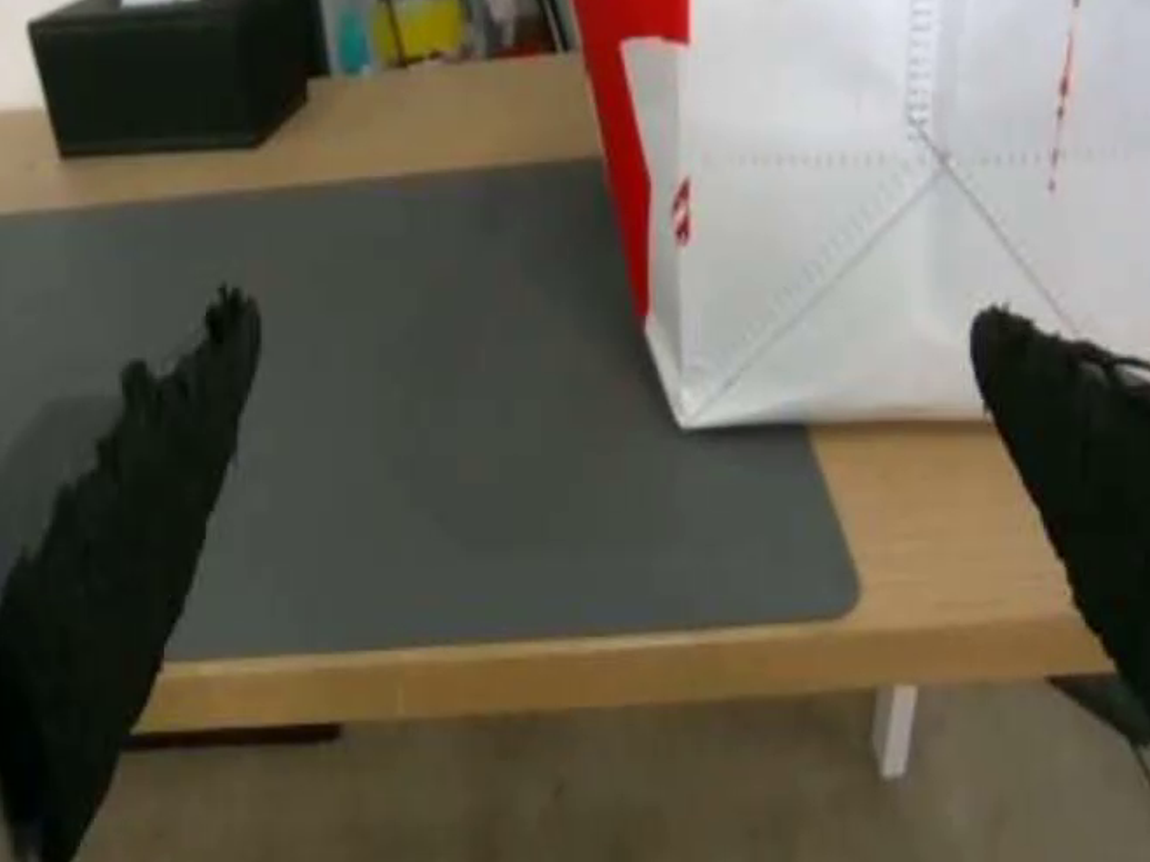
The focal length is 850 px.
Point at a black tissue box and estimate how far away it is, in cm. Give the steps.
Location: (194, 74)
Edge pixels: (41, 78), (305, 56)
Size in pixels = √((305 − 41)² + (78 − 56)²) = 265 px
Actual size ≈ 23.1 cm
Depth = focal length × actual size ÷ size in pixels = 850 × 23.1 ÷ 265 = 74.1 cm
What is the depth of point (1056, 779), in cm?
118.6
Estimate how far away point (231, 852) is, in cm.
117.2
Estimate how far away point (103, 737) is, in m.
0.082
